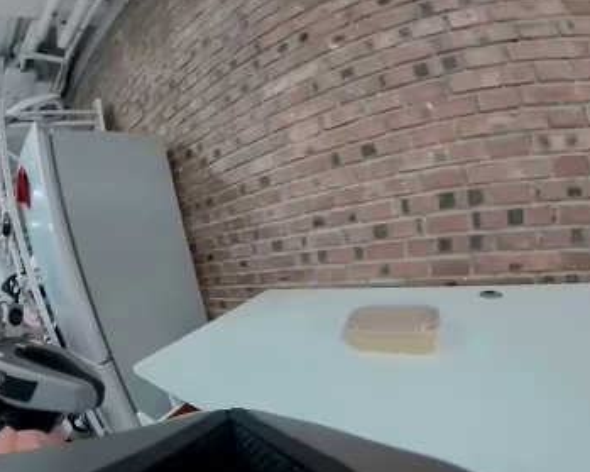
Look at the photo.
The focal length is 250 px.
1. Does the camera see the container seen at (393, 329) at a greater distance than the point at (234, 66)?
Nope.
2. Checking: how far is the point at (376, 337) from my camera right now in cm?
Approx. 42.6 centimetres.
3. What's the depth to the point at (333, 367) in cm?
Approx. 40.4 centimetres.
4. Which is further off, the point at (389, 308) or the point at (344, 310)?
The point at (344, 310).
